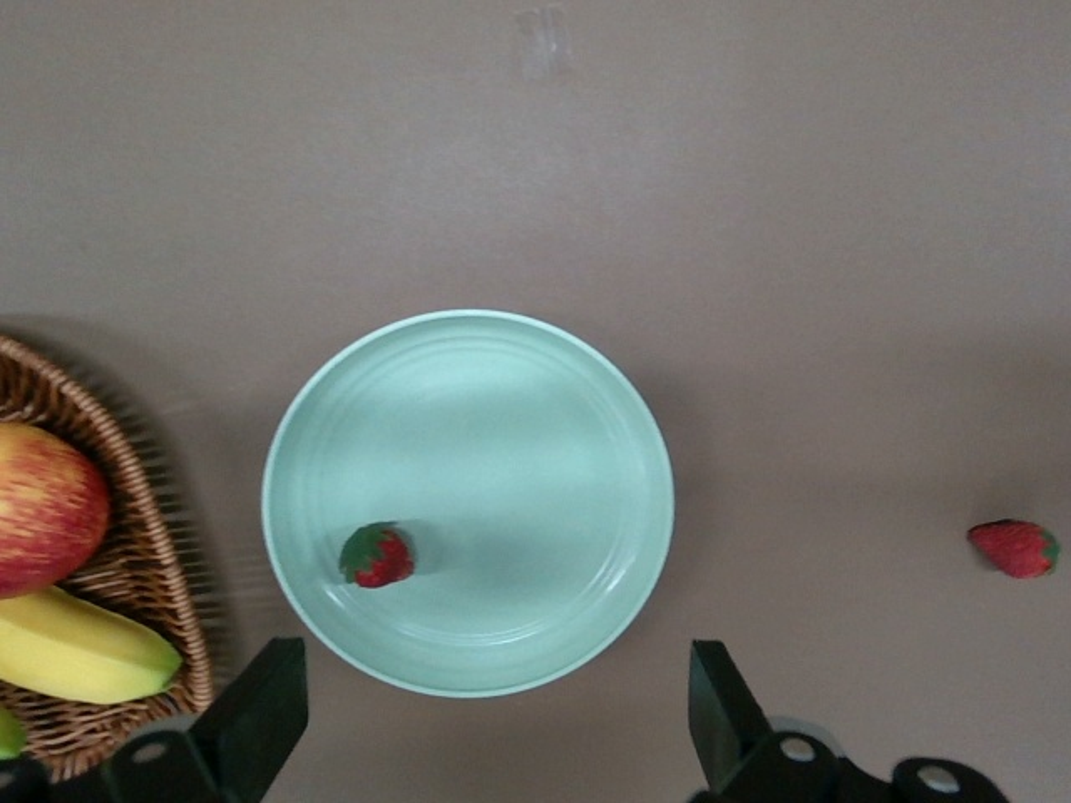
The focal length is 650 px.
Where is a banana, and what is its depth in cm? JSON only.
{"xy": [76, 651], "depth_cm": 28.9}
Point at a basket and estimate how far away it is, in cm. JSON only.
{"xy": [144, 571], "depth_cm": 31.6}
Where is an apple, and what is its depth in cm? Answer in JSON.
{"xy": [44, 507], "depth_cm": 26.1}
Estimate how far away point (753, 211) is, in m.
0.321
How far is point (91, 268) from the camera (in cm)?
30.5
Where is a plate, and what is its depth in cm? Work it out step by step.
Location: (471, 502)
Endpoints: (261, 504), (673, 504)
Size in the image = 673 - 261 = 412 px
Real size: about 19.8 cm
Depth = focal length * real size / size in the image = 650 * 19.8 / 412 = 31.2 cm
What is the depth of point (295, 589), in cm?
31.6
